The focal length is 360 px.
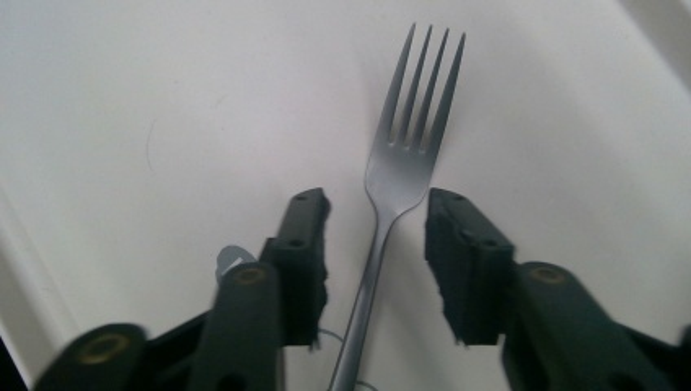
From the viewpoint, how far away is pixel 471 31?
0.455ft

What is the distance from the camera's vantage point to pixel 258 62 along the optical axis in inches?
5.75

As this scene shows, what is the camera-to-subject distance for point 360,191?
0.456ft

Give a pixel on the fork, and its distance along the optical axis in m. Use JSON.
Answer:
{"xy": [408, 155], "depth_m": 0.137}

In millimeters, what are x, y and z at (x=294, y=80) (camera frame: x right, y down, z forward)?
(-21, -47, 144)

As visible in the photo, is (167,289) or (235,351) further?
(167,289)

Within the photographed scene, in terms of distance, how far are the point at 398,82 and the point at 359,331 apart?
98 mm

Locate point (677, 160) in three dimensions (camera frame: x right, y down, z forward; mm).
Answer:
(121, -13, 128)

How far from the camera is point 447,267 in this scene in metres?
0.082

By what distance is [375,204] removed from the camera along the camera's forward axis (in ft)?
0.453

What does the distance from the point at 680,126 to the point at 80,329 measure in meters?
0.245

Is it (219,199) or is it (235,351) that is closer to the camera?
(235,351)

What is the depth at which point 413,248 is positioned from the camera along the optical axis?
136mm

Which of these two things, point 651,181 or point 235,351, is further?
point 651,181

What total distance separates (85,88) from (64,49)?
0.021 m

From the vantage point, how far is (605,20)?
0.437 ft

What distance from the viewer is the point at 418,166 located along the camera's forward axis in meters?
0.137

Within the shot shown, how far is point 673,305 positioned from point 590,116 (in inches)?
2.89
